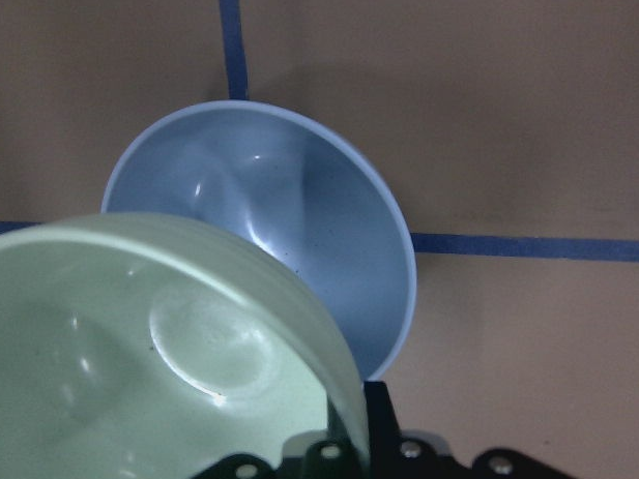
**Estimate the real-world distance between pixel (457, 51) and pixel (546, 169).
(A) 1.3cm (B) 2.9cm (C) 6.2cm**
(C) 6.2cm

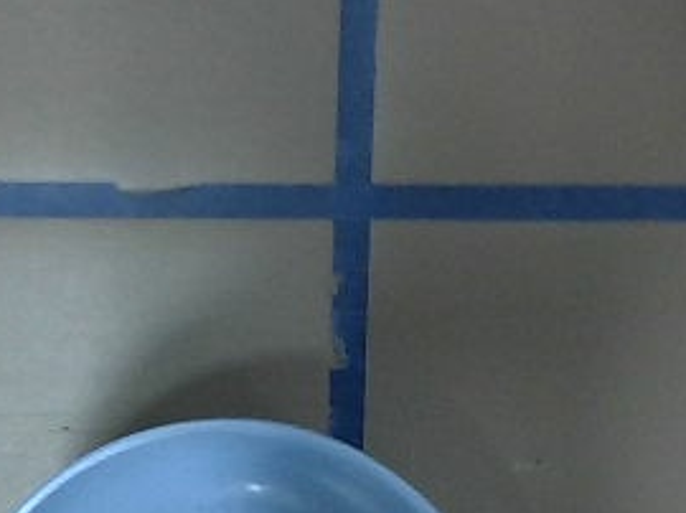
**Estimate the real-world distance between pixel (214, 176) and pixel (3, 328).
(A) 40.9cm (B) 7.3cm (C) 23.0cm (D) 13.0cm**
(B) 7.3cm

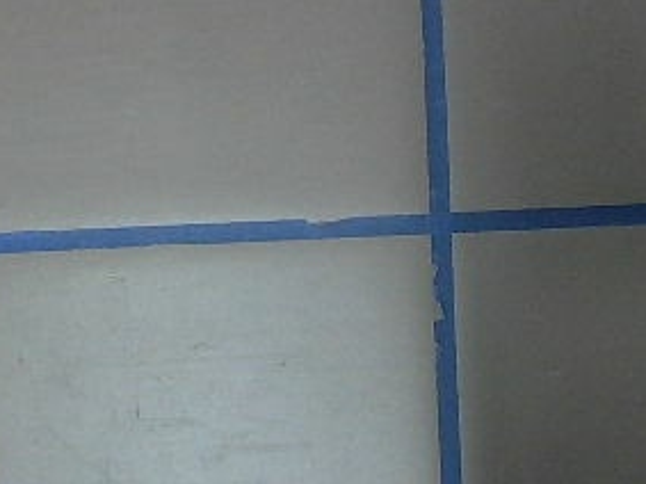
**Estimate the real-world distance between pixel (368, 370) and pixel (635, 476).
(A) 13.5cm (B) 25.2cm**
(A) 13.5cm

